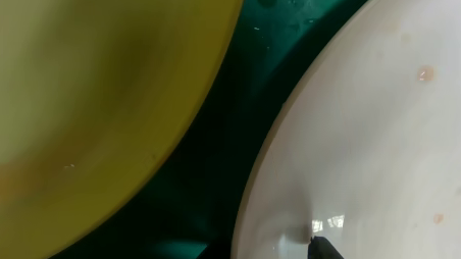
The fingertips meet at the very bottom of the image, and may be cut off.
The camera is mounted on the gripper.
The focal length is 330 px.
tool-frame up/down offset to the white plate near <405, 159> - Up by 0.8 inches
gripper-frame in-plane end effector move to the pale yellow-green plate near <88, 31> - Left by 1.6 inches; up by 2.4 inches
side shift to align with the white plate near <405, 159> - Right by 1.6 inches
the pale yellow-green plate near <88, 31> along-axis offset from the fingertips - 0.3 inches
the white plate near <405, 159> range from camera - 4.0 inches
